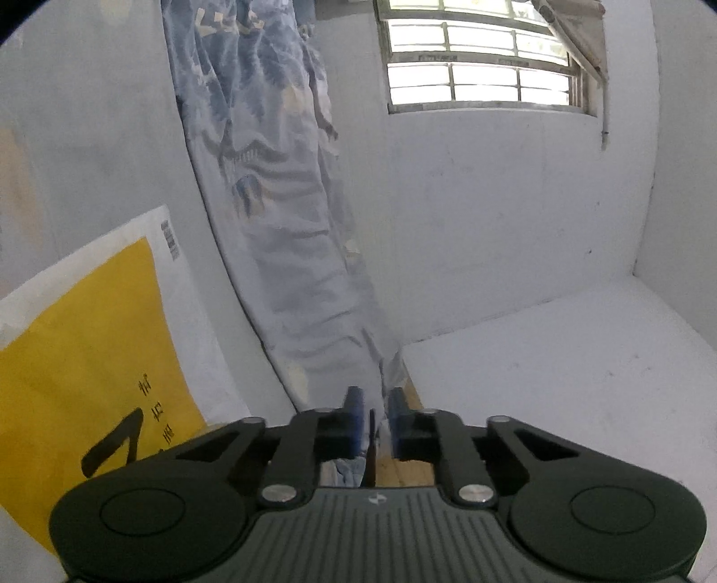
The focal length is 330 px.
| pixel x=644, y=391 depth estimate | 1.29 m |
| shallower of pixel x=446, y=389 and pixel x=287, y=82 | pixel x=287, y=82 |
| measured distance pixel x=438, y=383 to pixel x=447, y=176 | 0.96 m |
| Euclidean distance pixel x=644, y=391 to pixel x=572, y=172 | 1.21 m |
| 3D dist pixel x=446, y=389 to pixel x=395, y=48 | 1.54 m |
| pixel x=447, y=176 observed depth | 1.34 m |
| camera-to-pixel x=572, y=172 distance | 1.44 m |
